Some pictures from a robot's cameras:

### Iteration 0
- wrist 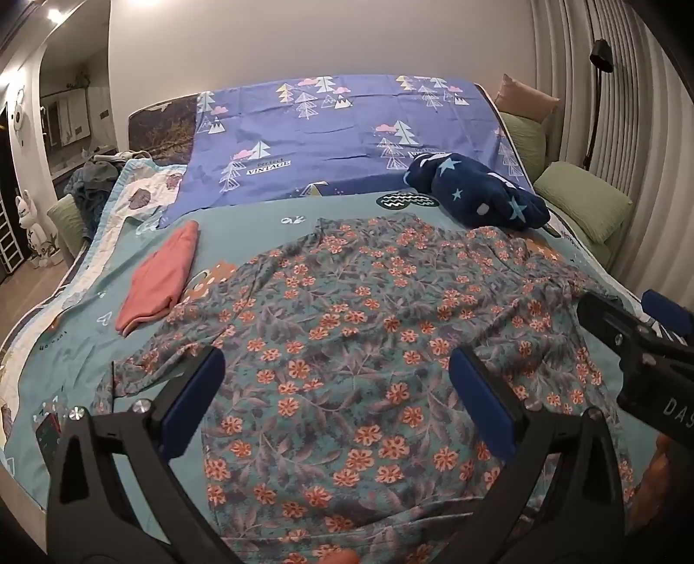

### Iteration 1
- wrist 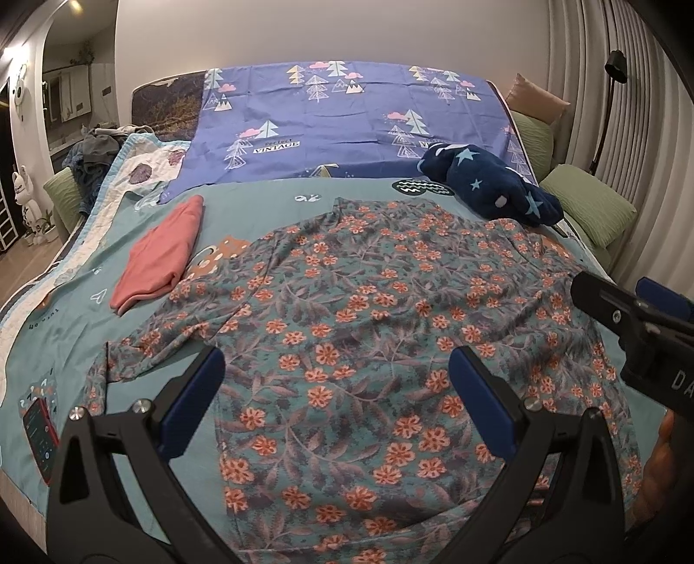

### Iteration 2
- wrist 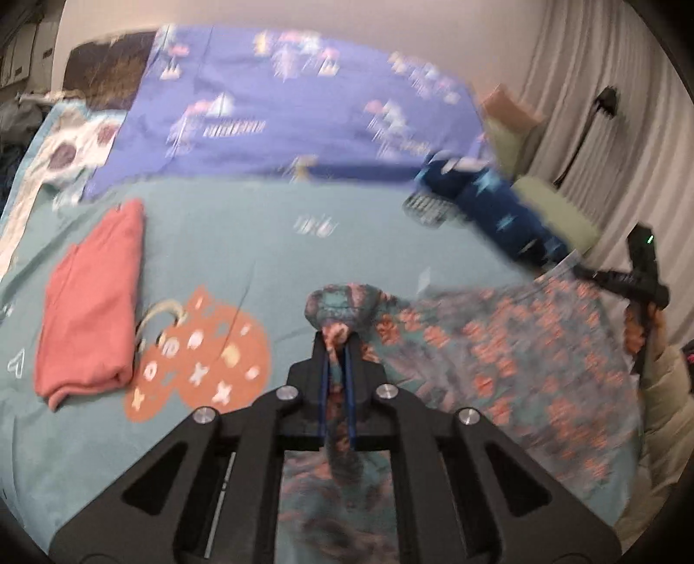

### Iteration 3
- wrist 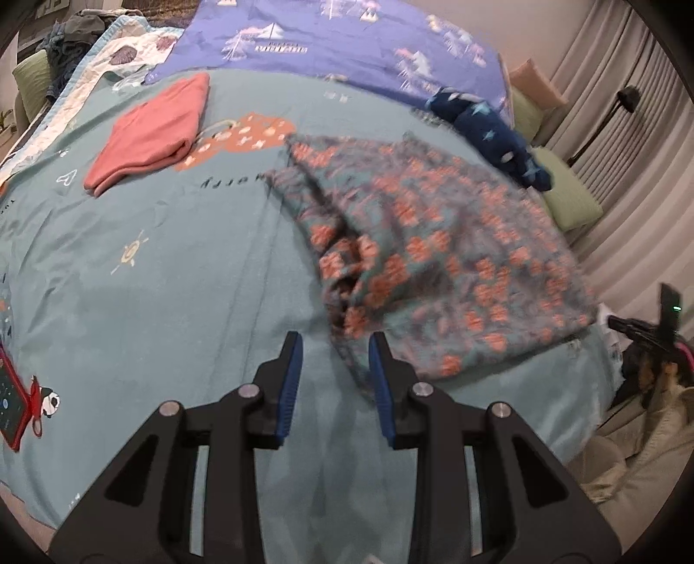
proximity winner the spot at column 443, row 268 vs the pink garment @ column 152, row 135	the spot at column 443, row 268
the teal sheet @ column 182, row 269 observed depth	17.2 centimetres
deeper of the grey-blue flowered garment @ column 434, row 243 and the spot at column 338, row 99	the spot at column 338, row 99
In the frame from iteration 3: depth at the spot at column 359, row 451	11.7 centimetres
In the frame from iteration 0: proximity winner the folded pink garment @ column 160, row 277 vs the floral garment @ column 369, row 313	the floral garment
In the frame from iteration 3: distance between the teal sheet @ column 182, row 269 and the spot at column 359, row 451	16.6 centimetres
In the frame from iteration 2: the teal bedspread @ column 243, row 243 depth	29.0 centimetres
